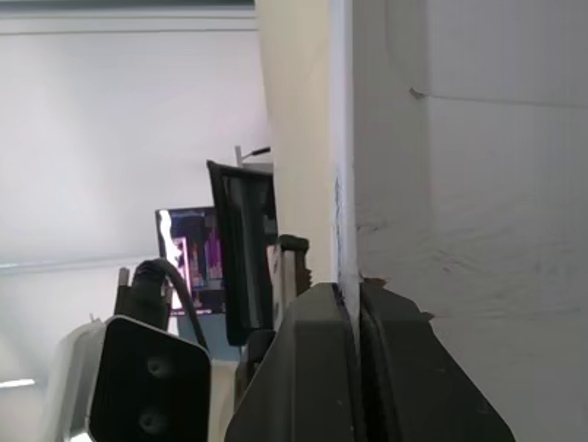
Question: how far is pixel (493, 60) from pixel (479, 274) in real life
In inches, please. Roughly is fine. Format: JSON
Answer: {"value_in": 2}

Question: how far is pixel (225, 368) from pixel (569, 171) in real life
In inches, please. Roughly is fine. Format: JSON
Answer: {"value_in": 5}

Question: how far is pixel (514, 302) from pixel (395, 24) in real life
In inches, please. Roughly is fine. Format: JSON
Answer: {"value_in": 3}

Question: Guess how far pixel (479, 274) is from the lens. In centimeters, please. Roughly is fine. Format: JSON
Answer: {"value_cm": 12}

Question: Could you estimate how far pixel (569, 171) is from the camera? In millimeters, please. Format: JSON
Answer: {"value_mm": 133}

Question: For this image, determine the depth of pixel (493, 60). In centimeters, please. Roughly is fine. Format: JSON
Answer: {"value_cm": 14}

